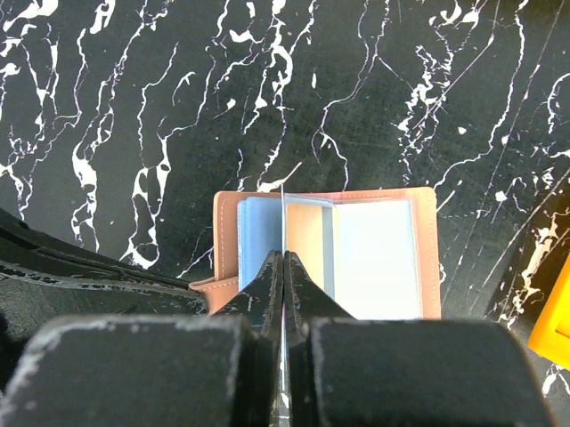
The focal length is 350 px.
- What's the distance from my viewpoint to point column 337, row 141?
- Looks like 234 mm.
- Tell me the distance between the camera and point column 71, row 35.
- Roughly 261 mm from the viewpoint.
- From the camera, how far is point column 134, row 141?
- 253 mm.
- Which is at less depth: point column 342, row 407 or point column 556, row 213?
- Looks like point column 342, row 407.
- Is point column 169, row 166 more distant from the camera than 100 mm?
- yes
- does point column 118, row 99 exceed 570 mm in distance from the camera
- no
